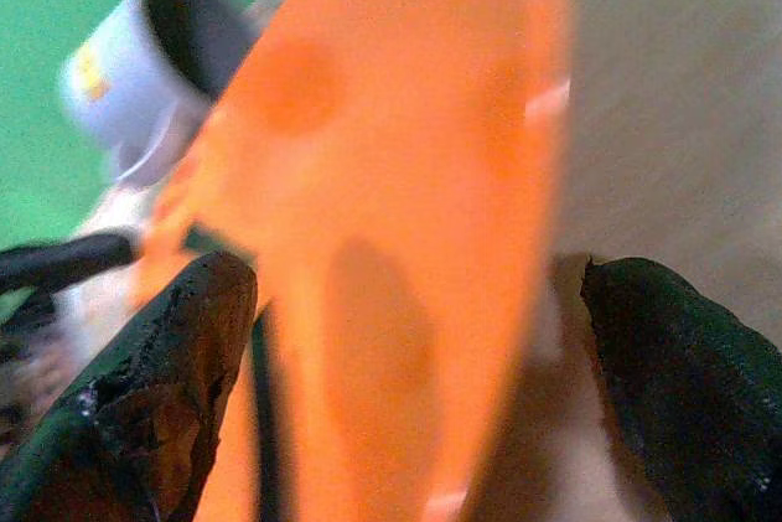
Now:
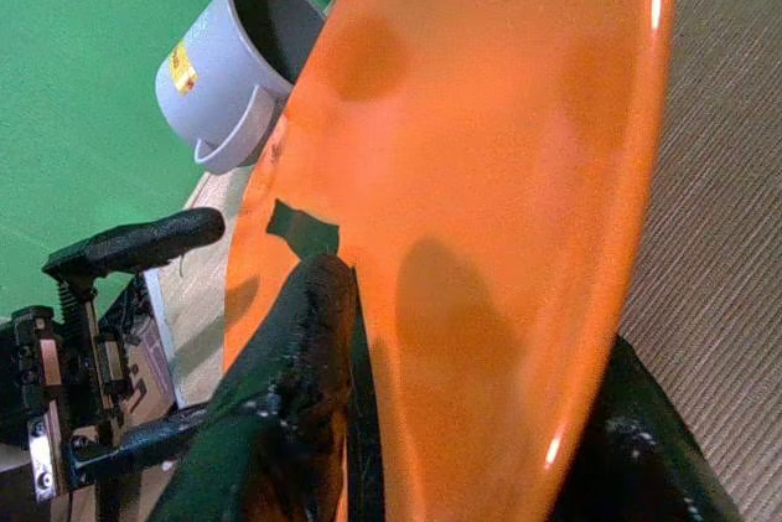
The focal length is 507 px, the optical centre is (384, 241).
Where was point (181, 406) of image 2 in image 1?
hidden
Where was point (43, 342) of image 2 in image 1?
out of view
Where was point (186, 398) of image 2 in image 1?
hidden
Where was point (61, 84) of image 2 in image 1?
out of view
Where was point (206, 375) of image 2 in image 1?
hidden
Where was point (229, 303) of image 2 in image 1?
hidden
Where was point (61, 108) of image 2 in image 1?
out of view
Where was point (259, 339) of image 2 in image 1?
on the gripper
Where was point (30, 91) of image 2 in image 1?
out of view
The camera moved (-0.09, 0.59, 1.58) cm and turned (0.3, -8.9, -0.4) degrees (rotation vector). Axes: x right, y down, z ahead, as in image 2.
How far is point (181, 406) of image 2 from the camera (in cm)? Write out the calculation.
In image 1: hidden, so can't triangulate
Depth by eye: about 26.4 cm
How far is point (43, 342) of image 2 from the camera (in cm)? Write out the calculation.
In image 1: out of view, so can't triangulate
Depth by eye: about 19.1 cm
